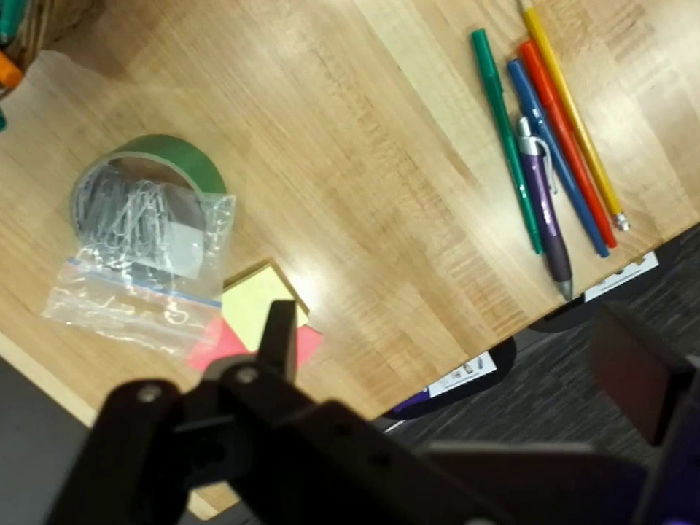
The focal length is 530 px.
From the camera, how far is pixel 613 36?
1.048 ft

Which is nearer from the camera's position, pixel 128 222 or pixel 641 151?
pixel 128 222

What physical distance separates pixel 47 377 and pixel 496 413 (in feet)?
4.928

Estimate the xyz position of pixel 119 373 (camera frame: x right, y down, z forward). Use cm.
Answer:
(-18.1, 8.7, 41.8)

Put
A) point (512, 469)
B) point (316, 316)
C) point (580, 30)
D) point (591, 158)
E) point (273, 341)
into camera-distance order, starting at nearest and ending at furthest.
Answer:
1. point (512, 469)
2. point (273, 341)
3. point (580, 30)
4. point (591, 158)
5. point (316, 316)

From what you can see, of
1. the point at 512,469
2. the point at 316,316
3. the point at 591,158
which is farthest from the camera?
the point at 316,316

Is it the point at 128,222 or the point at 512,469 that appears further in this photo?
the point at 128,222

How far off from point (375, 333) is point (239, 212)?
0.135 m

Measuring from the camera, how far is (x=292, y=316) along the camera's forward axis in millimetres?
143

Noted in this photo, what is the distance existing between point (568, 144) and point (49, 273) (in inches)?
14.34

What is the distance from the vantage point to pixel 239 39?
1.043 feet

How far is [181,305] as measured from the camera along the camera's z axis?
32.3 centimetres

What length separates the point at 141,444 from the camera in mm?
91

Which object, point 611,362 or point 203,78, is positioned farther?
point 203,78

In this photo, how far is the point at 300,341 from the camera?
403mm

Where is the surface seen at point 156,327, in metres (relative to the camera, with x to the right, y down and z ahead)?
(-0.116, 0.039, 0.319)

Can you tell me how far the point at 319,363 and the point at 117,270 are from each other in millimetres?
165

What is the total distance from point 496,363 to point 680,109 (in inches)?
27.92

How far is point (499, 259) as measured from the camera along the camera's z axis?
378mm

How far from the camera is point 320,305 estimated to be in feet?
1.285

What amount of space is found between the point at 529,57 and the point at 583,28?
0.118 ft

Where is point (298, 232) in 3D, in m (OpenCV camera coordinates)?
(-0.035, -0.021, 0.368)

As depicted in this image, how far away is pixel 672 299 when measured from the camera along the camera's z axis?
1.529 metres
